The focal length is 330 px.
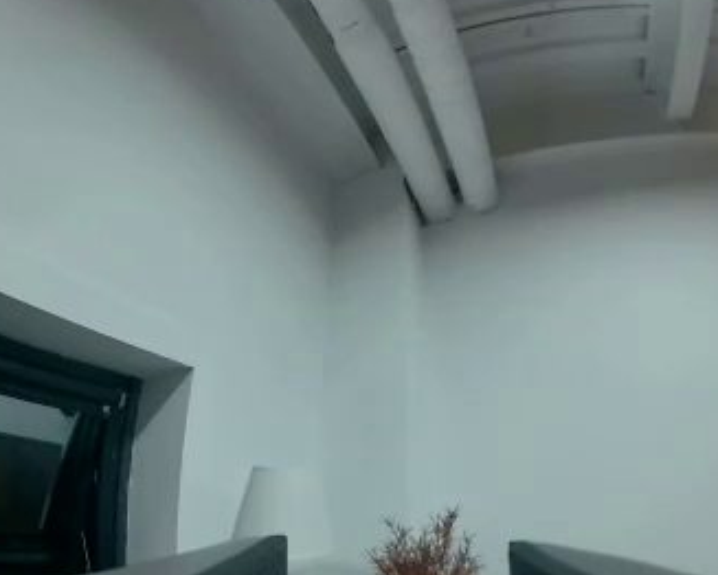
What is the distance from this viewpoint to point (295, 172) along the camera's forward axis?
1.511m

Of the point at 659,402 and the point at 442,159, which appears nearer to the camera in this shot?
the point at 659,402

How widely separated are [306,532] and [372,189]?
154.1 centimetres

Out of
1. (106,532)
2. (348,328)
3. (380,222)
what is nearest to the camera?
(106,532)

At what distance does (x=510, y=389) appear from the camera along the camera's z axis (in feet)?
3.648

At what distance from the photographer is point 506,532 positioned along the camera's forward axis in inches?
33.85

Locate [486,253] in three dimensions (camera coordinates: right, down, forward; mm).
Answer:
(563, -169, 1448)

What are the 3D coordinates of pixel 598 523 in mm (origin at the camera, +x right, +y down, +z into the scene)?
(796, 738, 729)

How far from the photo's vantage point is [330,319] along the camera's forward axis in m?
1.439

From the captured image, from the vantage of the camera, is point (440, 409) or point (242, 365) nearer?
point (242, 365)

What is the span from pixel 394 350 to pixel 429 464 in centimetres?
45.6

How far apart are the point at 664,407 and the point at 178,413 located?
4.965 ft

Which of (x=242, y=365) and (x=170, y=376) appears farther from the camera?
(x=242, y=365)

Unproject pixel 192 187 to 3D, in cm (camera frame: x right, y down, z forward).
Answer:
(-48.8, -31.0, 96.7)

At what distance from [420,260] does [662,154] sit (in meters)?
1.311

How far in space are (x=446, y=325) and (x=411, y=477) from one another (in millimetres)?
658

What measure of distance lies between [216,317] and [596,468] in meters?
1.314

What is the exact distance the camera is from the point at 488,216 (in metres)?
1.541

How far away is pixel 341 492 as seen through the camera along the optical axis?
40.80 inches

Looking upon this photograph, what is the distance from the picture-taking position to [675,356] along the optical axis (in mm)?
862

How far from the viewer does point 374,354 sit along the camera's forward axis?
1253 mm

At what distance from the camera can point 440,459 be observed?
1109 mm

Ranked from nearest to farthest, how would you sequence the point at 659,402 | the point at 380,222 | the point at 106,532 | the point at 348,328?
the point at 106,532, the point at 659,402, the point at 348,328, the point at 380,222
